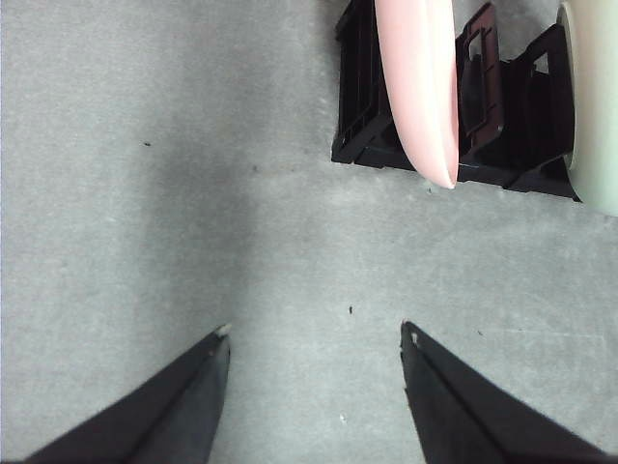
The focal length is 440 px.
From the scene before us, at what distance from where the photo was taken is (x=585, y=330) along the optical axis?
38.4cm

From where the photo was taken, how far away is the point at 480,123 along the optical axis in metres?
0.324

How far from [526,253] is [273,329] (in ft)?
0.761

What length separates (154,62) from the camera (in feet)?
1.030

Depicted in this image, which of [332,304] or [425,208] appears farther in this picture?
[425,208]

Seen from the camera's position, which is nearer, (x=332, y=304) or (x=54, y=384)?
(x=54, y=384)

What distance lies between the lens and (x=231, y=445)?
0.278 meters

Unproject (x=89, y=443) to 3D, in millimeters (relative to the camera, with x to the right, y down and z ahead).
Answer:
(-37, 35, 72)

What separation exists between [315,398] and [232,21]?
28.7 centimetres

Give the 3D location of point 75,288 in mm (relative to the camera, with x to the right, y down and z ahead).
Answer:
(-147, 34, 269)

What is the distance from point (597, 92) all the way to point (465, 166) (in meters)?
0.105

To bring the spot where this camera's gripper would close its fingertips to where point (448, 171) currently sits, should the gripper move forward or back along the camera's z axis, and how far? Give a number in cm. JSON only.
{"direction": "forward", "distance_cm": 13.5}

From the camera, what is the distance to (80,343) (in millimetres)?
264

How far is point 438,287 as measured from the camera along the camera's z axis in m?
0.348

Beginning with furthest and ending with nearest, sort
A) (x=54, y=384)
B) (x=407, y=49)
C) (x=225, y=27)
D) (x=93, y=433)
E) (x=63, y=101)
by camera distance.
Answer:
(x=225, y=27), (x=63, y=101), (x=54, y=384), (x=407, y=49), (x=93, y=433)

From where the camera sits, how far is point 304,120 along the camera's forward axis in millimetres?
342

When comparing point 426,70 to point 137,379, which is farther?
point 137,379

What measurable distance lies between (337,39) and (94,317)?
0.279 m

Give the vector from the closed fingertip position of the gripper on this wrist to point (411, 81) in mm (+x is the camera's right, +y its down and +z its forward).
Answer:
(47, -106, 98)

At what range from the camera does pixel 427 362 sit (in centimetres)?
9.9

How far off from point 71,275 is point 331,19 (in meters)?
0.280

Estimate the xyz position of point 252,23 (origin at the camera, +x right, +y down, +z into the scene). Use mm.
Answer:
(-50, -164, 346)

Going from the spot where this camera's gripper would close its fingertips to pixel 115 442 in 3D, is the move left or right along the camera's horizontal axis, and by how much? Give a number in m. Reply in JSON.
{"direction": "left", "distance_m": 0.034}

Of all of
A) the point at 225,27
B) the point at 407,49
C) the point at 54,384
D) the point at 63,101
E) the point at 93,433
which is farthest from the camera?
the point at 225,27

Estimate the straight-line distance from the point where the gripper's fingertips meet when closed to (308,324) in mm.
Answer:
190

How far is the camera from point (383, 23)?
0.714ft

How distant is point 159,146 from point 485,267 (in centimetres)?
27.1
